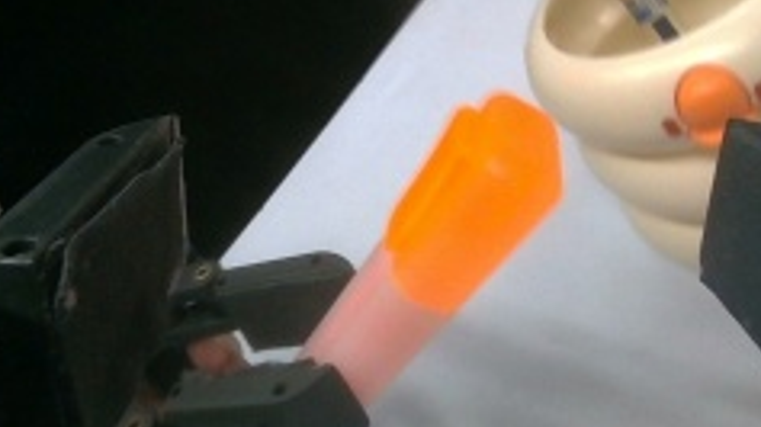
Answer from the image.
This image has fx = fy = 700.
The highlighter near 483,194 is roughly 20 mm across.
